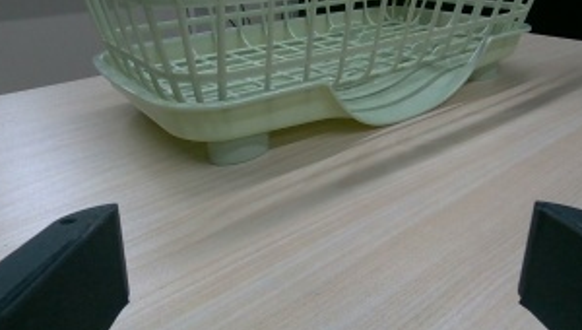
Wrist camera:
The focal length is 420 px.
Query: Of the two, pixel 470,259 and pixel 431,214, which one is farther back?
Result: Pixel 431,214 is further.
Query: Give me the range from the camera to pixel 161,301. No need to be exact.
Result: Around 182 mm.
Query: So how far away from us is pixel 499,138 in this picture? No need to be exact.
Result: I'd say 324 mm.
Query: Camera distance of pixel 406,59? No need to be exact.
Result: Around 377 mm.
